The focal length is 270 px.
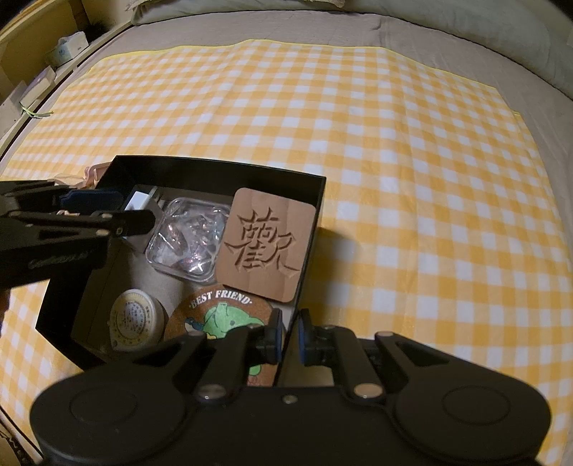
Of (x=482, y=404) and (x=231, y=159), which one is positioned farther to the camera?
(x=231, y=159)

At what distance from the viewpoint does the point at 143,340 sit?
17.7cm

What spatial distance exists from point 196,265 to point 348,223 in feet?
0.450

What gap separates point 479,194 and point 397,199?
0.112 meters

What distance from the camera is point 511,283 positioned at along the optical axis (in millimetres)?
197

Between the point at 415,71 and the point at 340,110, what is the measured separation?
209mm

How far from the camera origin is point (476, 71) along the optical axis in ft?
1.244

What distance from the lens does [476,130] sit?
29.2cm

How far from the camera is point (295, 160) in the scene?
26.7 cm

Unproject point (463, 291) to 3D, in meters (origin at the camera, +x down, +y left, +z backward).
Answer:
(0.038, -0.153, -0.200)

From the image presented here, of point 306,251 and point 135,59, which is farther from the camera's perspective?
point 135,59

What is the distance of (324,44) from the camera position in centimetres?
39.9

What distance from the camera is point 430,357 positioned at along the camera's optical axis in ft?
0.225

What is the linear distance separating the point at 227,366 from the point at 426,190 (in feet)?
0.843

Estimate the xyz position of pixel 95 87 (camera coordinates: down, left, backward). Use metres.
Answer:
(-0.353, 0.431, -0.384)

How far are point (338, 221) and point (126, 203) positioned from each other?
0.206 meters

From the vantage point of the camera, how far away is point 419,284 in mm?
205

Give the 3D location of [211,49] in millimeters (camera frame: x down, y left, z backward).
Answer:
(-406, 164, -413)

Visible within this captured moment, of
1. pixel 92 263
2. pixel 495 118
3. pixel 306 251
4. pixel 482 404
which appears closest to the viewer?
pixel 482 404

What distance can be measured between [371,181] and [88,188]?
0.328 metres

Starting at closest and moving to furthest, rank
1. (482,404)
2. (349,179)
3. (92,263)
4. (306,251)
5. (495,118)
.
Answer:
1. (482,404)
2. (92,263)
3. (306,251)
4. (349,179)
5. (495,118)

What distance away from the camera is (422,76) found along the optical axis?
345 millimetres

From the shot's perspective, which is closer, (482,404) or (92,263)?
(482,404)
